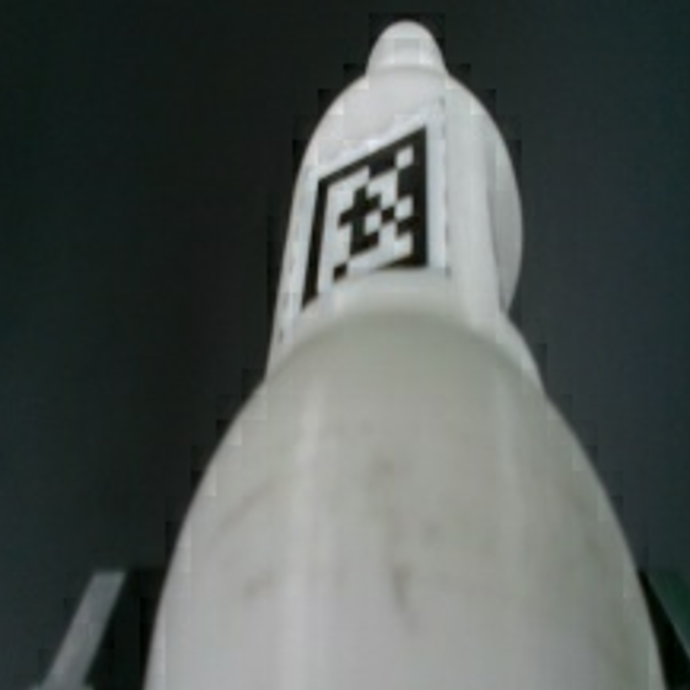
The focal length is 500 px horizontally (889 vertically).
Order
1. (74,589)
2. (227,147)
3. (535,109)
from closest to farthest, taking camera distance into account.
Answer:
(74,589) → (227,147) → (535,109)

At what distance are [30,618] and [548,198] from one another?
0.241m

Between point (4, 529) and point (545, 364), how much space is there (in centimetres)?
22.7

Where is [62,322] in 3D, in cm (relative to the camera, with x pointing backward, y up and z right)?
(-19.9, 0.5, -11.1)

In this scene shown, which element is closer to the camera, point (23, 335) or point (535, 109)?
point (23, 335)

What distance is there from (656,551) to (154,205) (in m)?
0.241

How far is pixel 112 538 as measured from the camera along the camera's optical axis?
19.5cm

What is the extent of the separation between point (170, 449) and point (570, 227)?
0.190 metres

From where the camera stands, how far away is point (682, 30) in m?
0.263

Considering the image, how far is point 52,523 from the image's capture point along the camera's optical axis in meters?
0.192

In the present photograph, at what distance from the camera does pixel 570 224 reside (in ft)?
0.789

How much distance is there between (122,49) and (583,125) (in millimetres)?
214

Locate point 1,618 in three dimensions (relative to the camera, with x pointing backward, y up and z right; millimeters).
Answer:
(-187, -57, -127)

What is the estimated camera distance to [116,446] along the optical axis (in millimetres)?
198

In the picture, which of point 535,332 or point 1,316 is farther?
point 535,332

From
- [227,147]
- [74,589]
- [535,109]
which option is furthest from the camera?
[535,109]

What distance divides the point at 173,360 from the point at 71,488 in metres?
0.046

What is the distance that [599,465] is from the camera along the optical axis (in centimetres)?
23.2

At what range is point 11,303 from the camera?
0.645ft

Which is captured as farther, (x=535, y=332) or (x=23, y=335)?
(x=535, y=332)

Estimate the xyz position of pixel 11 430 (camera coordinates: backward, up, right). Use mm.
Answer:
(-193, -18, -127)

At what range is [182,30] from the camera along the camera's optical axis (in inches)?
8.60

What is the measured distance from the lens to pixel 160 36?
21.7 cm
